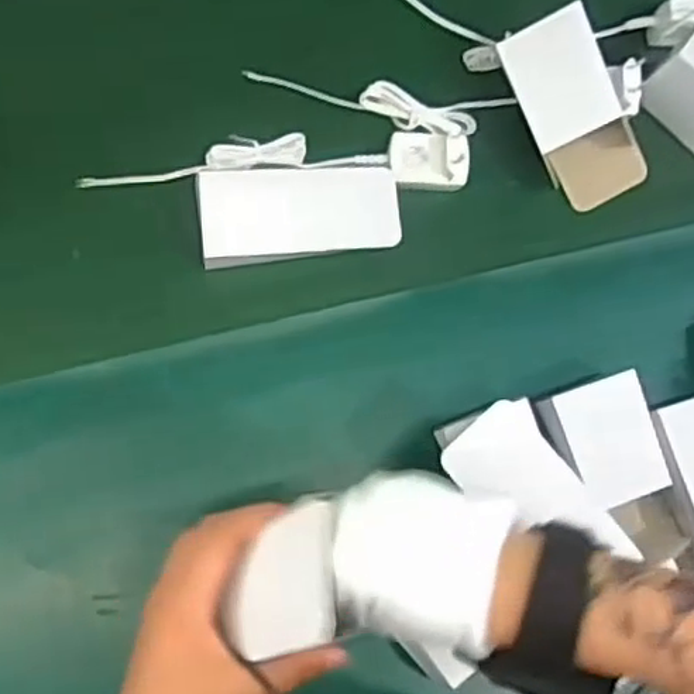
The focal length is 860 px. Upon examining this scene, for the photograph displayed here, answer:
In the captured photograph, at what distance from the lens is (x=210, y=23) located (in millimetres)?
827

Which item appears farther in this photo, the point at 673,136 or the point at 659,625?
the point at 673,136

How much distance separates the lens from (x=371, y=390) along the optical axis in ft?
2.144

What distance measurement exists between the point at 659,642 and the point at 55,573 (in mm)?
408

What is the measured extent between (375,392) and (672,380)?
0.236 meters

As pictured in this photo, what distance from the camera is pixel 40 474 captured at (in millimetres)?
579

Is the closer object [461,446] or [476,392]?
[461,446]

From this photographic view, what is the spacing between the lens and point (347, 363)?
642 millimetres

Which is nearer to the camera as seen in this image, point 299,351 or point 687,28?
point 299,351

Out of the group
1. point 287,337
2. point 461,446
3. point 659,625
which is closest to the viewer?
point 659,625

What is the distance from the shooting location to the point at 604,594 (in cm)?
34.6

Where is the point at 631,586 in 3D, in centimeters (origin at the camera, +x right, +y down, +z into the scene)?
(11.3, 9.6, 34.8)

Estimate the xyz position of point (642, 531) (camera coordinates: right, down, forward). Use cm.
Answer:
(22.4, 14.2, 66.8)

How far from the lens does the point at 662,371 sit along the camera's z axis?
704mm

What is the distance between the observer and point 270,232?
2.057 feet

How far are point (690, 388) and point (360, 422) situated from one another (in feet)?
0.841

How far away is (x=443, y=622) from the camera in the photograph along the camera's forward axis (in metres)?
0.352

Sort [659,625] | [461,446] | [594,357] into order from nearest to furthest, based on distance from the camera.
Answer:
[659,625] → [461,446] → [594,357]

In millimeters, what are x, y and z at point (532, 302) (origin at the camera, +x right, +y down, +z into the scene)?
(142, -33, 684)

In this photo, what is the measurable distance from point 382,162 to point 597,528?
0.310 m

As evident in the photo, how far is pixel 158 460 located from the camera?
59.6cm

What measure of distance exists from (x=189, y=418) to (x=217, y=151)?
0.205 m

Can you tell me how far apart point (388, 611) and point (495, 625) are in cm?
4.4
